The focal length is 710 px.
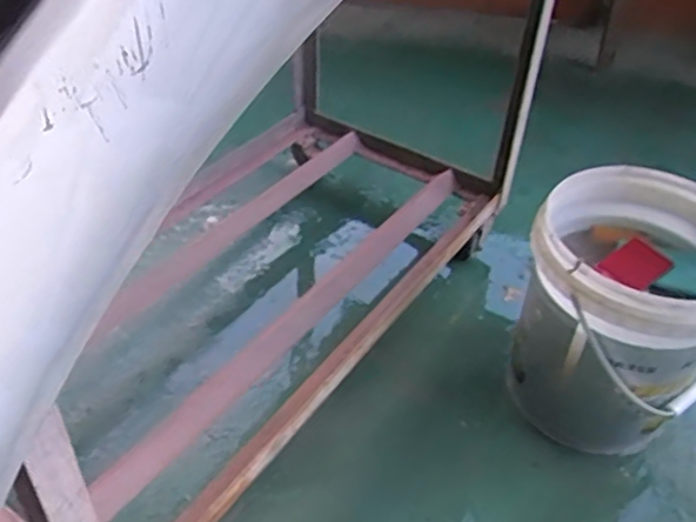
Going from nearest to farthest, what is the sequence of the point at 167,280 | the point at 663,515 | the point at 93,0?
the point at 93,0, the point at 663,515, the point at 167,280

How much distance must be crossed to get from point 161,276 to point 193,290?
7.6cm

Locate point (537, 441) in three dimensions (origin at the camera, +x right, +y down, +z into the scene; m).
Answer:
(0.295, 0.280, 1.100)

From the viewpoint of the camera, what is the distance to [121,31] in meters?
0.248

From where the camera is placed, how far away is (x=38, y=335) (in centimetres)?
29.0

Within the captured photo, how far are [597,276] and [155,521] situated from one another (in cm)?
69.0

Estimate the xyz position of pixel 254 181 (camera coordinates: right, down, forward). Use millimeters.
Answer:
(-199, -169, 1506)

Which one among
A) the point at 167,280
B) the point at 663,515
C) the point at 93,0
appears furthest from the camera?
the point at 167,280

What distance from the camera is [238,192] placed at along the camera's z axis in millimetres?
1489

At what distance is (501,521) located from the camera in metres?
0.993

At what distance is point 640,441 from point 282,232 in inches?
29.93

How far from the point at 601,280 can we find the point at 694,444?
15.96 inches

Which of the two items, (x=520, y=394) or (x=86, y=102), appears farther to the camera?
(x=520, y=394)

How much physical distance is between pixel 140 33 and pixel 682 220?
991 millimetres

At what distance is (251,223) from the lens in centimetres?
145.6

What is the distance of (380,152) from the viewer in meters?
1.486

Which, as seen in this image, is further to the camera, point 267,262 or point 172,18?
point 267,262

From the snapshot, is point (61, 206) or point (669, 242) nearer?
point (61, 206)

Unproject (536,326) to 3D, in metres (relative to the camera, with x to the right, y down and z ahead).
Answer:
(0.276, 0.095, 1.036)

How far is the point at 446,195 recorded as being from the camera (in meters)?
1.409

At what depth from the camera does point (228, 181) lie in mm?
1508

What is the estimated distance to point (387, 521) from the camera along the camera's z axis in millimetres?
982

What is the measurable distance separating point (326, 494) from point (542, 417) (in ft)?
1.169
